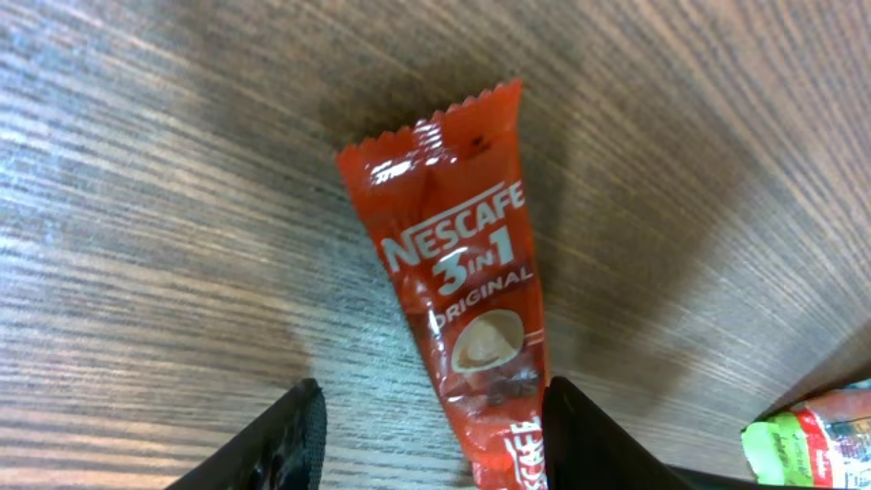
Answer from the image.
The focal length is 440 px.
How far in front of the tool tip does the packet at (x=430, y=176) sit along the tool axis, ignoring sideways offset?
Looks like 0.005 meters.
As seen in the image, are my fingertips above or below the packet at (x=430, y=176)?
The fingertips appear below the packet at (x=430, y=176) in the image.
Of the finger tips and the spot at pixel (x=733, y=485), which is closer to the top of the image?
The finger tips are closer to the top edge than the spot at pixel (x=733, y=485).
